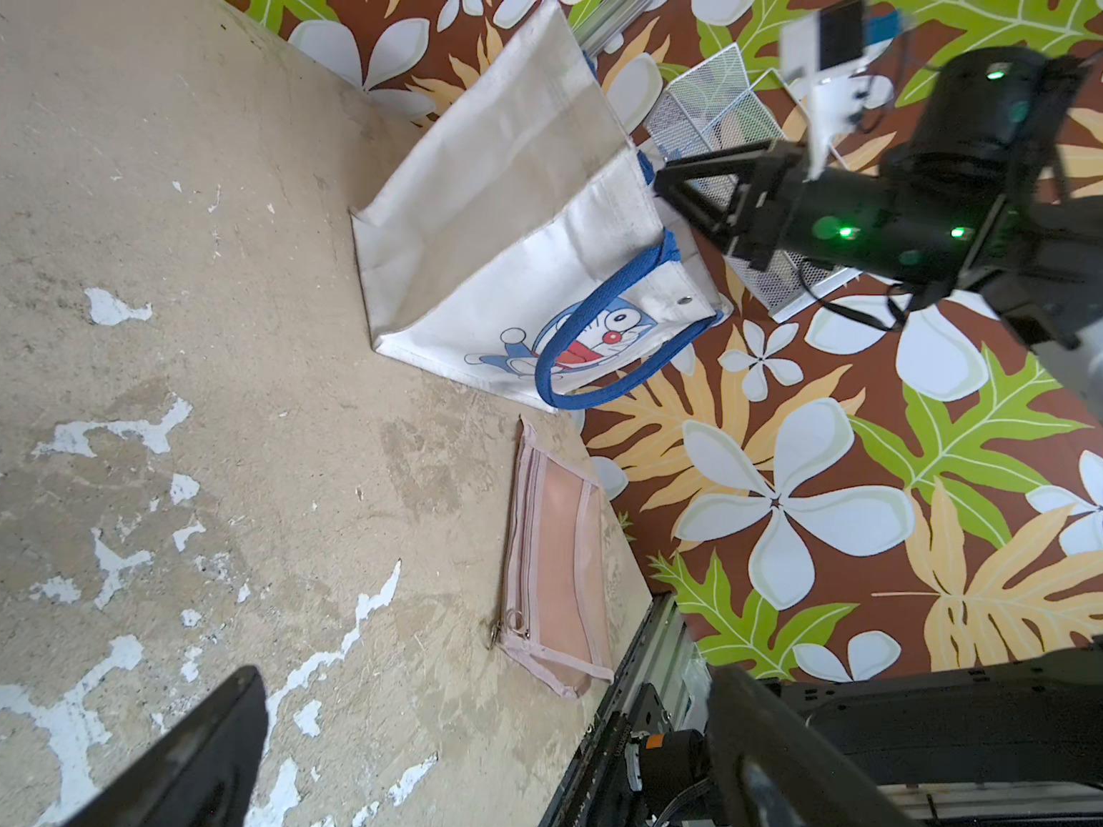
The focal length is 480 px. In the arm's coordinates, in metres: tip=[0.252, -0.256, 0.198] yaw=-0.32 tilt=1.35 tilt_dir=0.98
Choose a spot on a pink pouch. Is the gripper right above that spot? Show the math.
Pink pouch: pixel (552, 623)
Spot straight below the gripper: (121, 799)
Offset right in the image: about 0.265 m
Offset up in the image: about 0.136 m
Image right, in the arm's axes = (cos(yaw), sin(yaw)) = (cos(-0.32), sin(-0.32)) = (0.949, -0.315)
Image up, in the arm's axes = (-sin(yaw), cos(yaw)) = (0.315, 0.949)
Move = offset right * image right + offset up * image up = 0.265 * (0.949, -0.315) + 0.136 * (0.315, 0.949) = (0.294, 0.046) m
Target = tip + move = (0.252, -0.256) + (0.294, 0.046) = (0.546, -0.210) m
Distance to move = sqrt(0.294^2 + 0.046^2) = 0.298 m
Lined up (within 0.02 m)? 0.298 >= 0.02, so no
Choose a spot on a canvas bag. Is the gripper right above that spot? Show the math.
Canvas bag: pixel (527, 284)
Spot straight below the gripper: (121, 799)
Offset right in the image: about 0.098 m
Offset up in the image: about 0.308 m
Image right, in the arm's axes = (cos(yaw), sin(yaw)) = (cos(-0.32), sin(-0.32)) = (0.949, -0.315)
Image up, in the arm's axes = (-sin(yaw), cos(yaw)) = (0.315, 0.949)
Move = offset right * image right + offset up * image up = 0.098 * (0.949, -0.315) + 0.308 * (0.315, 0.949) = (0.190, 0.261) m
Target = tip + move = (0.252, -0.256) + (0.190, 0.261) = (0.442, 0.005) m
Distance to move = sqrt(0.190^2 + 0.261^2) = 0.323 m
Lined up (within 0.02 m)? 0.323 >= 0.02, so no
